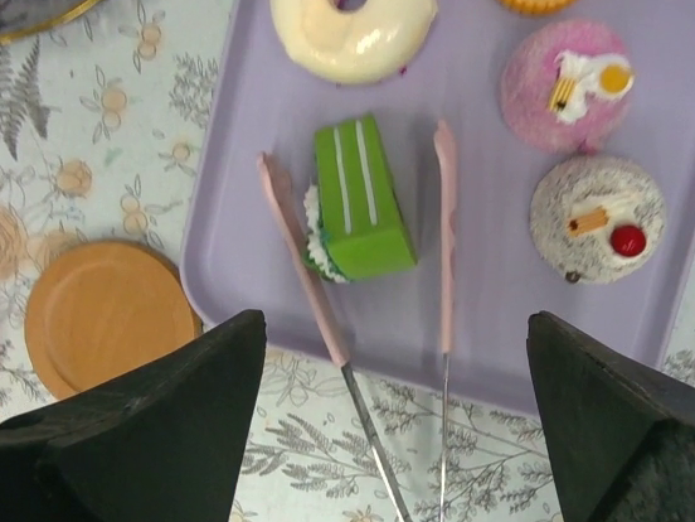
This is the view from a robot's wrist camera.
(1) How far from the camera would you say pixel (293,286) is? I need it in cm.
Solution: roughly 26.3cm
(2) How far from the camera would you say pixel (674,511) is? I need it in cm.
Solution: roughly 6.7cm
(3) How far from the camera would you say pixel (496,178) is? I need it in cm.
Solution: roughly 24.2cm
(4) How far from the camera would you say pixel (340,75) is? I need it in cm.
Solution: roughly 22.4cm
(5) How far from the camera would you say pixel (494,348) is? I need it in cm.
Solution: roughly 24.7cm
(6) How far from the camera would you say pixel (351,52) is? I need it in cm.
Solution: roughly 21.8cm
